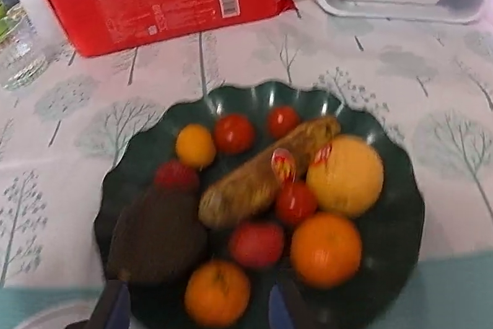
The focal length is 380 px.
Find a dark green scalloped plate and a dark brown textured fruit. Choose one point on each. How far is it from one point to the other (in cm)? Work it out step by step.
Dark green scalloped plate: pixel (386, 242), depth ~ 22.8 cm
Dark brown textured fruit: pixel (158, 240), depth ~ 22.7 cm
Offset across the image ~ 14.9 cm
Depth offset = 22.8 - 22.7 = 0.1 cm
Distance = sqrt(offset across the image**2 + depth offset**2) = sqrt(14.9**2 + 0.1**2) = 14.9 cm
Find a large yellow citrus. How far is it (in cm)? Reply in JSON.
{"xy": [347, 175], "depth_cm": 23.1}
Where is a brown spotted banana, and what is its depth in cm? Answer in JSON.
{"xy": [260, 178], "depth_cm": 24.3}
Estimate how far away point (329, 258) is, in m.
0.215
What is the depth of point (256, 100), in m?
0.327
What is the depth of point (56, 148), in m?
0.377
